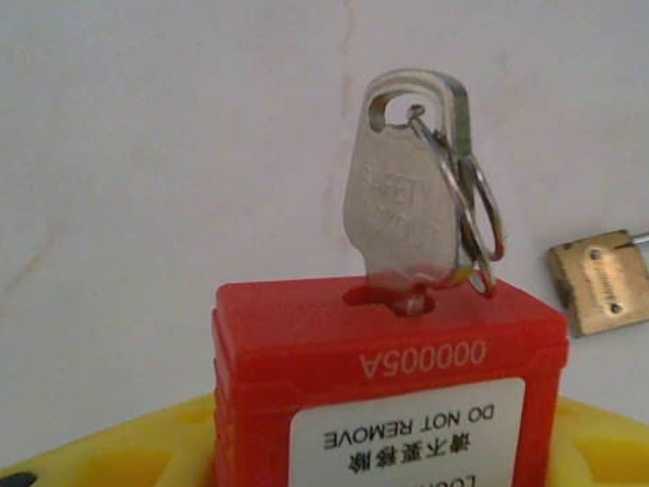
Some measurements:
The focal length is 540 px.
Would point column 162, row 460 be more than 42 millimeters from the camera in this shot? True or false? true
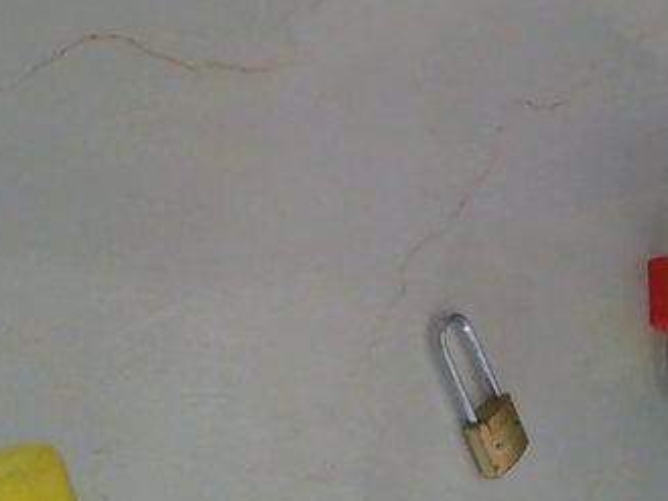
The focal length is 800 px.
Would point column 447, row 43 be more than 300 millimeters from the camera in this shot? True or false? true
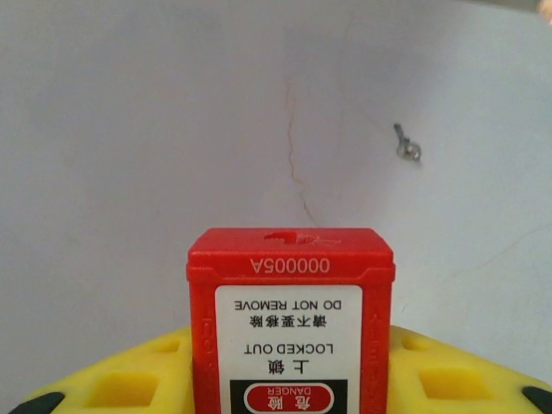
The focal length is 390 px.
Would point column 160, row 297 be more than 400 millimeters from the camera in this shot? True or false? false
